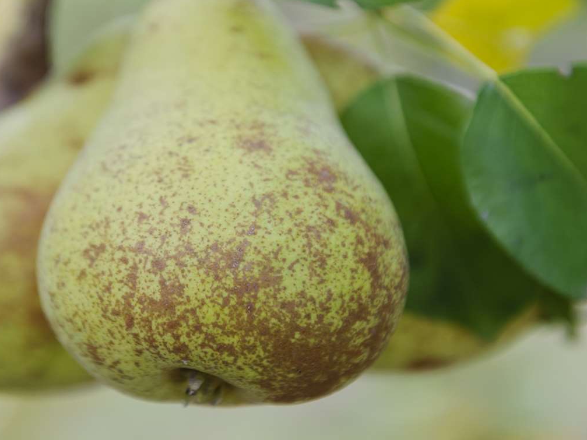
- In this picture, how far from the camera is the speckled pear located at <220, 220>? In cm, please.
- 24.6 cm
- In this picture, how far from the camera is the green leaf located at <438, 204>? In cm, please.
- 30.3 cm
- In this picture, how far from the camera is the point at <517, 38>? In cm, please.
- 37.6 cm
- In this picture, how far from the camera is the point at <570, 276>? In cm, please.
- 27.6 cm
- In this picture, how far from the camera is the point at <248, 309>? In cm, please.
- 24.3 cm
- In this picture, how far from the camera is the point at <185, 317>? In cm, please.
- 24.4 cm
